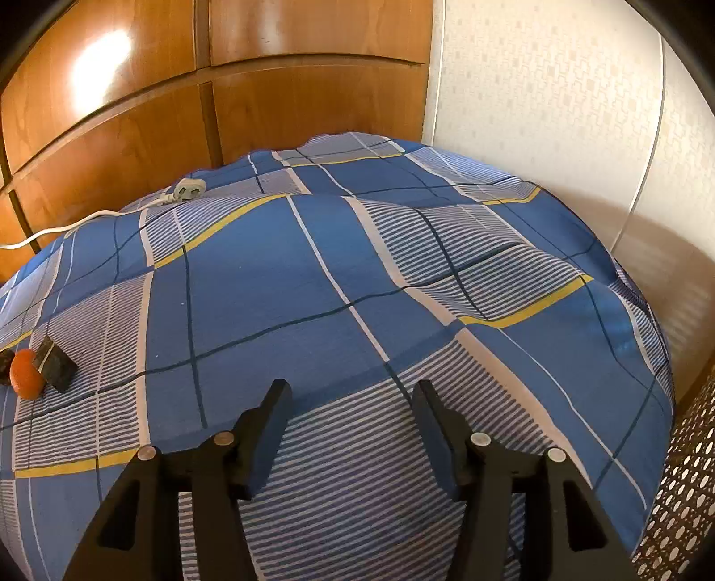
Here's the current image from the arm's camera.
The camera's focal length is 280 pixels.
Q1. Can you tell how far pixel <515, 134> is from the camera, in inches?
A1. Close to 11.7in.

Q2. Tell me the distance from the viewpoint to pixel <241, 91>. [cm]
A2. 27.8cm, roughly.

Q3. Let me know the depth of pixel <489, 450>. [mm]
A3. Around 67mm.

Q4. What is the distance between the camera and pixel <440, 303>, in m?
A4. Its depth is about 0.153m.

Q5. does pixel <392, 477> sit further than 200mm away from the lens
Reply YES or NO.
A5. NO

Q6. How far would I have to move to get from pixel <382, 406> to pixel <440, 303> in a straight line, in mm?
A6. Approximately 69mm.

